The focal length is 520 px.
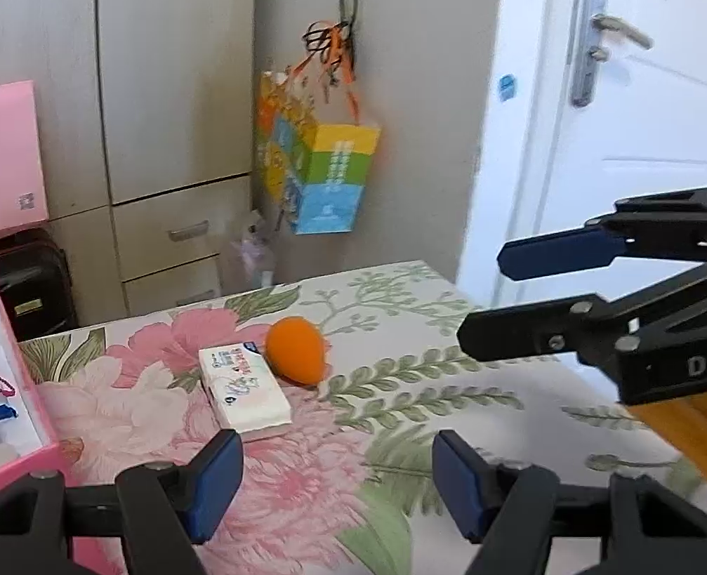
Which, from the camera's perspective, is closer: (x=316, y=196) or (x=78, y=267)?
(x=316, y=196)

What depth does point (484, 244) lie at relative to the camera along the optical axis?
2.465 feet

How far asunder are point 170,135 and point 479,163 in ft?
2.29

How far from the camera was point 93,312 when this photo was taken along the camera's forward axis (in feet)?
3.60

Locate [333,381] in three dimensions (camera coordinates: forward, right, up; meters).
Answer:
(0.371, -0.014, -0.067)

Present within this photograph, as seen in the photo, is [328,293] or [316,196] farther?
[316,196]

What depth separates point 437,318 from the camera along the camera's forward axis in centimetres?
46.2

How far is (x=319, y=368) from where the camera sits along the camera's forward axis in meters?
0.36

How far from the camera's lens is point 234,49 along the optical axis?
1.07m

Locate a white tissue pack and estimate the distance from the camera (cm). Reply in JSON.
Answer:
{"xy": [246, 387], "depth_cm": 32.7}

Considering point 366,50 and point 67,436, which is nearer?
point 67,436

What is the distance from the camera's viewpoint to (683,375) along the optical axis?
118 millimetres

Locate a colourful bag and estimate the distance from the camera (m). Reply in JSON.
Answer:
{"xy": [319, 166], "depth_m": 0.803}

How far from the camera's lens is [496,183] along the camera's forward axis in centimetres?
70.8

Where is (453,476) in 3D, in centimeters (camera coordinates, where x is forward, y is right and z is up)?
(11.7, 2.4, -4.4)

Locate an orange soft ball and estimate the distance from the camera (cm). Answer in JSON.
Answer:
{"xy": [298, 342], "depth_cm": 35.7}

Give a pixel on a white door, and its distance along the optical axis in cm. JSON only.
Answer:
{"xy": [642, 96], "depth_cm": 79.7}

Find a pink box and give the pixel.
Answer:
(10, 363)

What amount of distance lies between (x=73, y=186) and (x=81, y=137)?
0.337 ft

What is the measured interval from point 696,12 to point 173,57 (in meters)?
1.08

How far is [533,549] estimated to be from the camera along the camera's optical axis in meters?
0.07

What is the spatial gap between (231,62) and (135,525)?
1.17 metres

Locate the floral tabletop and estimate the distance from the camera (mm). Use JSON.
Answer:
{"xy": [397, 391], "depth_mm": 367}
